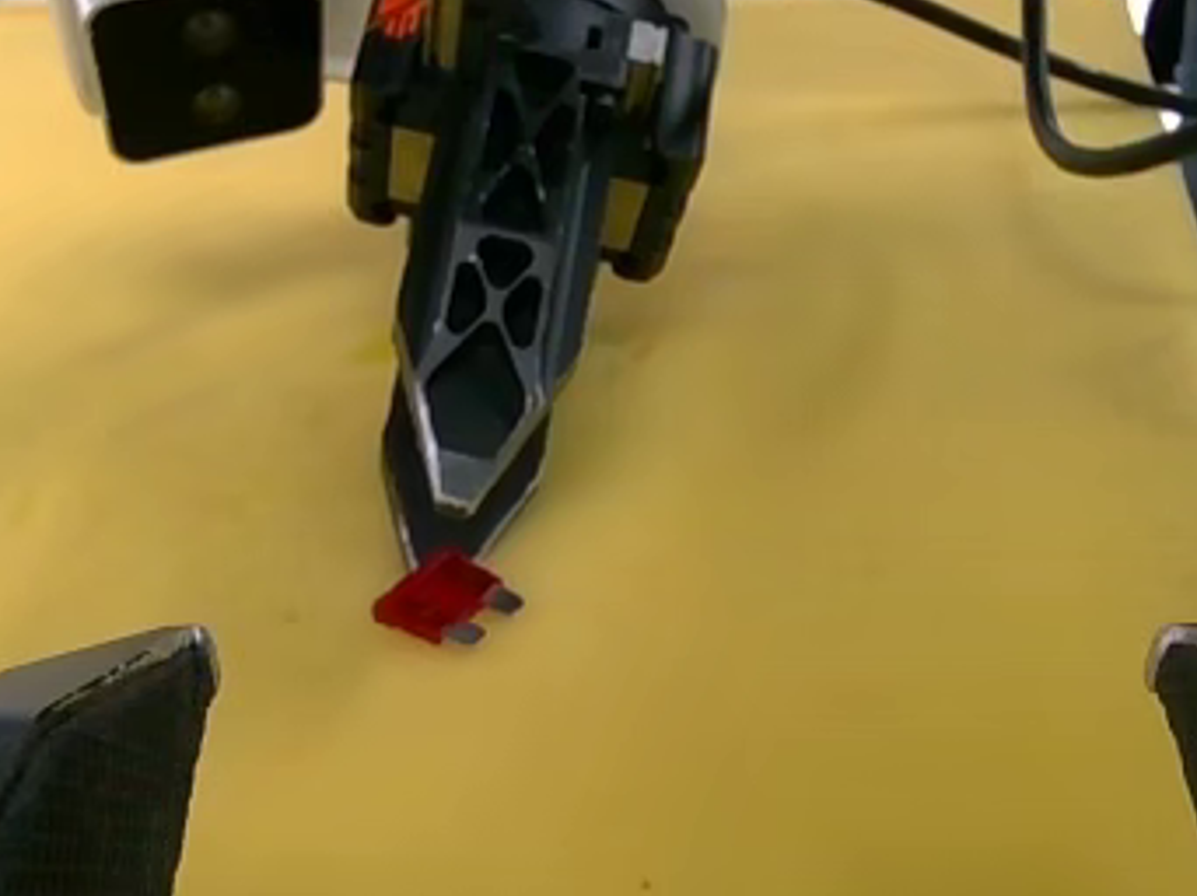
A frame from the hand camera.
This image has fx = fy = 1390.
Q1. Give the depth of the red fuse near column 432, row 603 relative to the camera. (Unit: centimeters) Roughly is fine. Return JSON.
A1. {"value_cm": 22}

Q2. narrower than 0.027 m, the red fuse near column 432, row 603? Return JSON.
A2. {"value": true}

